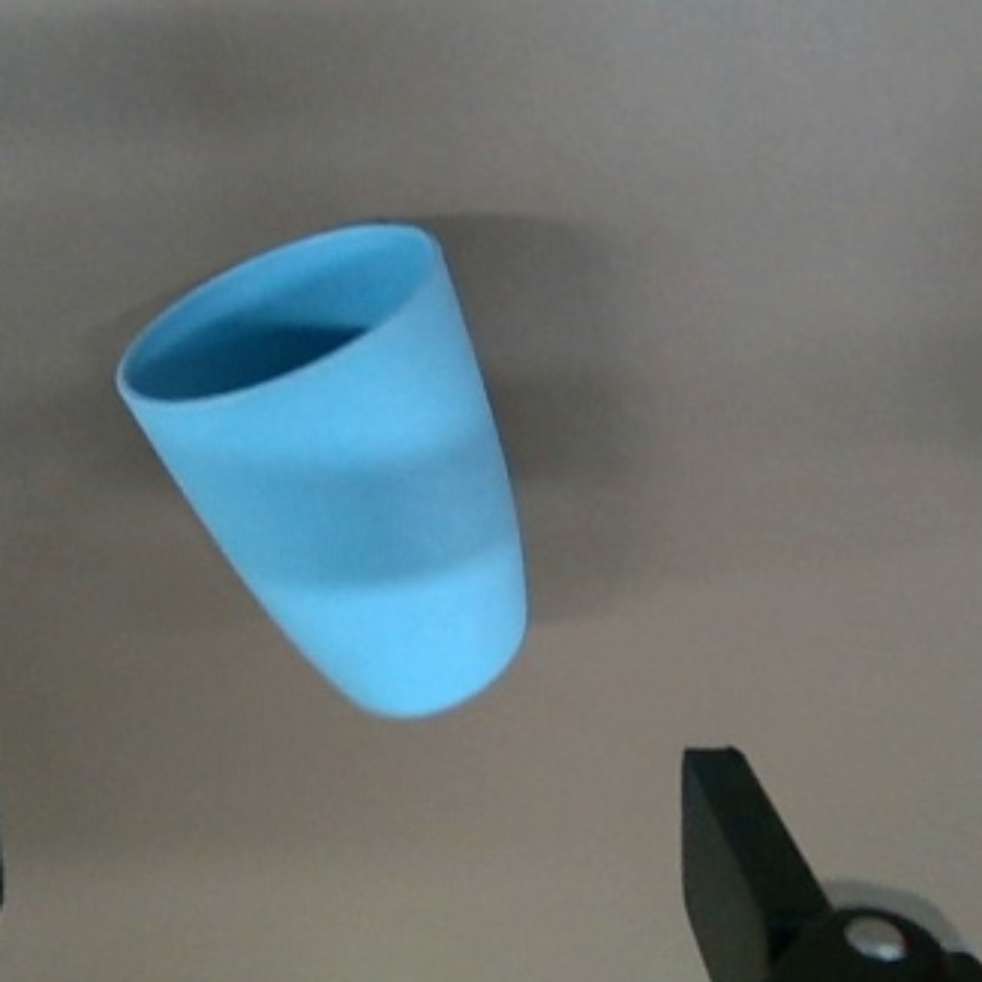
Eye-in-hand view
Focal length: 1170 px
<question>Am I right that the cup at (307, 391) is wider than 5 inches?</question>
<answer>No.</answer>
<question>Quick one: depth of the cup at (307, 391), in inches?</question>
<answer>~9 inches.</answer>
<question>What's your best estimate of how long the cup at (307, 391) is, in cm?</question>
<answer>~12 centimeters.</answer>
